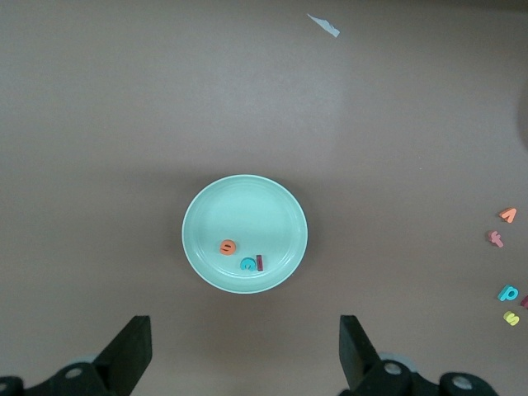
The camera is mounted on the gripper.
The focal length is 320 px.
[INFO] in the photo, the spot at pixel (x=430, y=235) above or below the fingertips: above
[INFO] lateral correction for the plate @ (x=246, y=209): left
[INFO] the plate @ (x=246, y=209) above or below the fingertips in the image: above
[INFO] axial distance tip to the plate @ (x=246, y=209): 14.0 in
